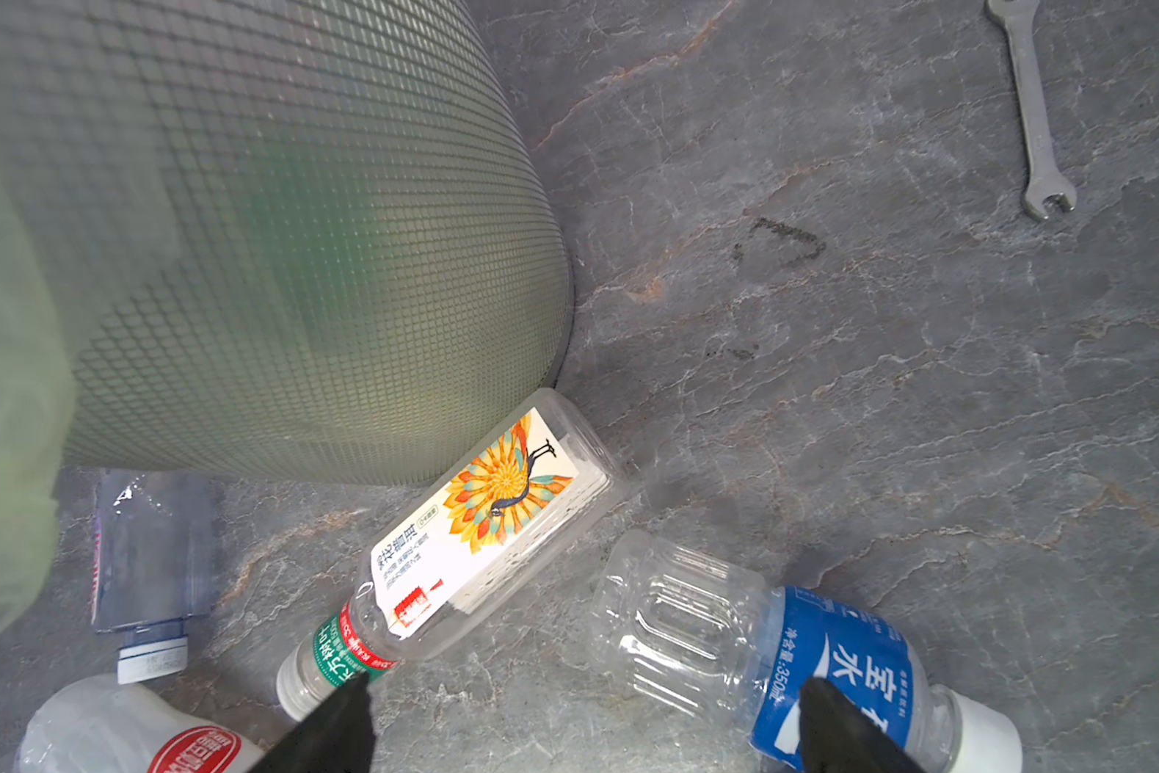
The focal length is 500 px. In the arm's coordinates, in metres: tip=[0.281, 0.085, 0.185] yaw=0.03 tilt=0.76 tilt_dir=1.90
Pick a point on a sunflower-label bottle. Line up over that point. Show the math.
Sunflower-label bottle: pixel (481, 525)
Where the gripper would land: (654, 627)
Error right in the image ≈ -0.076 m
Error up in the image ≈ 0.039 m
Image right, in the arm's axes = (cos(yaw), sin(yaw)) = (cos(0.03), sin(0.03)) = (1.000, 0.030)
Image up, in the arm's axes = (-sin(yaw), cos(yaw)) = (-0.030, 1.000)
Move = error right × image right + error up × image up = -0.076 × (1.000, 0.030) + 0.039 × (-0.030, 1.000) = (-0.077, 0.037) m
New position = tip + move = (0.281, 0.085) + (-0.077, 0.037) = (0.204, 0.122) m
Length of the move = √((-0.077)² + 0.037²) = 0.085 m
Lined up before the move (within 0.02 m)? 0.085 ≥ 0.02, so no
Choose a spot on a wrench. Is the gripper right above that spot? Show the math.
Wrench: pixel (1032, 113)
Where the gripper would land: (654, 627)
Error right in the image ≈ 0.202 m
Error up in the image ≈ 0.236 m
Image right, in the arm's axes = (cos(yaw), sin(yaw)) = (cos(0.03), sin(0.03)) = (1.000, 0.030)
Image up, in the arm's axes = (-sin(yaw), cos(yaw)) = (-0.030, 1.000)
Move = error right × image right + error up × image up = 0.202 × (1.000, 0.030) + 0.236 × (-0.030, 1.000) = (0.195, 0.242) m
New position = tip + move = (0.281, 0.085) + (0.195, 0.242) = (0.476, 0.327) m
Length of the move = √(0.195² + 0.242²) = 0.311 m
Lined up (within 0.02 m)? 0.311 ≥ 0.02, so no
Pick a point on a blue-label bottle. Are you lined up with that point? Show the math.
Blue-label bottle: pixel (787, 655)
Where the gripper would land: (654, 627)
Error right in the image ≈ 0.050 m
Error up in the image ≈ -0.008 m
Image right, in the arm's axes = (cos(yaw), sin(yaw)) = (cos(0.03), sin(0.03)) = (1.000, 0.030)
Image up, in the arm's axes = (-sin(yaw), cos(yaw)) = (-0.030, 1.000)
Move = error right × image right + error up × image up = 0.050 × (1.000, 0.030) + (-0.008) × (-0.030, 1.000) = (0.050, -0.007) m
New position = tip + move = (0.281, 0.085) + (0.050, -0.007) = (0.331, 0.078) m
Length of the move = √(0.050² + (-0.007)²) = 0.050 m
Lined up (within 0.02 m)? 0.050 ≥ 0.02, so no
